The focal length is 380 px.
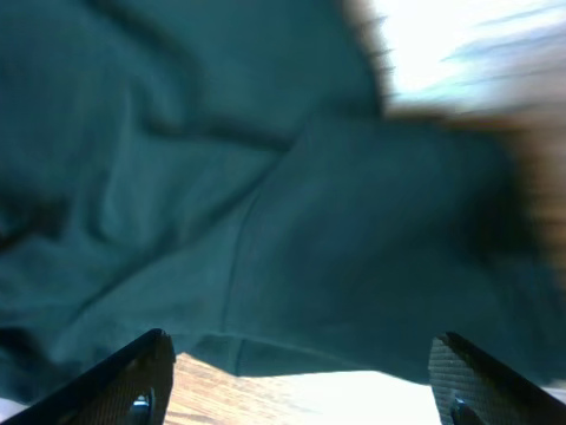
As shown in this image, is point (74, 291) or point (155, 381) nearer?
point (155, 381)

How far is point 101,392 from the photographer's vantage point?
65 mm

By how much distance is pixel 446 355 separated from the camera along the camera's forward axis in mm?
84

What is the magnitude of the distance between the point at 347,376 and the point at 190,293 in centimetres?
9.7

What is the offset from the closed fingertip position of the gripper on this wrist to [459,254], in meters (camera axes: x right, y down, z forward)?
(0.064, -0.018, 0.050)

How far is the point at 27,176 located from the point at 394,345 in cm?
25.5

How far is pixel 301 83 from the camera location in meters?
0.151

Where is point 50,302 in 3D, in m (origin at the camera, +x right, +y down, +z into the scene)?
(-0.170, 0.066, 0.287)

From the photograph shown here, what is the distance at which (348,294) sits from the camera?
177 mm

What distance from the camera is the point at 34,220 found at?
273mm

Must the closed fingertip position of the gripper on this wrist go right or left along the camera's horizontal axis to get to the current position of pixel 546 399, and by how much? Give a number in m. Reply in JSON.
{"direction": "right", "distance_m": 0.038}

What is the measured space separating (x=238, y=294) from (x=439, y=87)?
0.139 m

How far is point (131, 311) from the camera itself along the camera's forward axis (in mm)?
248

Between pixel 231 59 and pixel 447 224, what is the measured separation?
111 mm

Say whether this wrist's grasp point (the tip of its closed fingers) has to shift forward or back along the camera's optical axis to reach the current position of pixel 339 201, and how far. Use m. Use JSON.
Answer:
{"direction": "forward", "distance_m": 0.069}

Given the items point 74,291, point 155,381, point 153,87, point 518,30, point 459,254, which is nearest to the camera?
point 155,381

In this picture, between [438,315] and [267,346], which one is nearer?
[438,315]

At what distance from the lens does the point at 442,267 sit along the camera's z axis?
15.1 cm

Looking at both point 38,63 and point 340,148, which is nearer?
point 340,148

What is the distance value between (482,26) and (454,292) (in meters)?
0.098

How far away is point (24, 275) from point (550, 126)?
334 millimetres

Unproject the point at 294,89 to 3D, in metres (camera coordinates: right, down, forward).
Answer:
(0.005, -0.050, 0.154)

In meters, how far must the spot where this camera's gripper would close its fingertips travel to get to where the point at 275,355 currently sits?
0.123

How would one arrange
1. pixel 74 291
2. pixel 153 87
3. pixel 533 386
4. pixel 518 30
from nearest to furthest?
pixel 533 386, pixel 518 30, pixel 153 87, pixel 74 291

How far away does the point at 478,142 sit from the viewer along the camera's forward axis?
12.8 centimetres

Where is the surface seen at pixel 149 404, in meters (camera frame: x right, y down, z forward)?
(-0.029, 0.041, 0.084)

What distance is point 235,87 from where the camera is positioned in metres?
0.167
